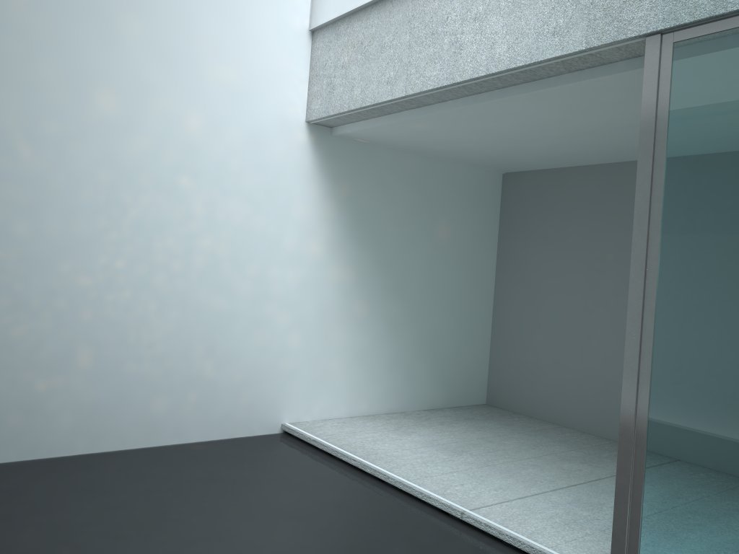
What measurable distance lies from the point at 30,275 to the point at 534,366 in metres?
3.66

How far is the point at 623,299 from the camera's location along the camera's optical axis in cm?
457

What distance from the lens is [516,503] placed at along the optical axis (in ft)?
10.3

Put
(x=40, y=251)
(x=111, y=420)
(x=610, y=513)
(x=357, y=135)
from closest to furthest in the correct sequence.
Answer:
(x=610, y=513)
(x=40, y=251)
(x=111, y=420)
(x=357, y=135)

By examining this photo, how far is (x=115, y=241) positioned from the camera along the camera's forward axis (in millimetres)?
3618

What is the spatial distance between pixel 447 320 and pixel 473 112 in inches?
82.6

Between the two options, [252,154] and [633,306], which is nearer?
[633,306]

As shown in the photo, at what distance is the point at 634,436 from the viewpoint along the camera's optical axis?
2342 mm

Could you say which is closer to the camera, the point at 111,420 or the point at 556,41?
the point at 556,41

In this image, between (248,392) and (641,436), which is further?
(248,392)

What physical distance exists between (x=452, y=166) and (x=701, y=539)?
11.5 feet

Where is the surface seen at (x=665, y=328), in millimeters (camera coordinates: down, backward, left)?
(263, -2282, -1057)

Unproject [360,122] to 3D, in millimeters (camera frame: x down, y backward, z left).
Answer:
(-864, -4188, 59)

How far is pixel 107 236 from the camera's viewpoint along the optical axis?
359 cm

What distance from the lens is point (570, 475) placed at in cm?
364

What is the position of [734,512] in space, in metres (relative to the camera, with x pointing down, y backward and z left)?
(0.83, -2.06, -1.17)

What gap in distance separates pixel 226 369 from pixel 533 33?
266cm

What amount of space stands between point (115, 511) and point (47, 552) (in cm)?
42

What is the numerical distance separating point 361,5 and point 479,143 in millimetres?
1226

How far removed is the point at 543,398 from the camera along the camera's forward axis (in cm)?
505

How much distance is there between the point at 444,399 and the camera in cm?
522

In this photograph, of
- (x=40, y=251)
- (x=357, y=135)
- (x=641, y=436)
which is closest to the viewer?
(x=641, y=436)

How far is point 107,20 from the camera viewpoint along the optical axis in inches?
140
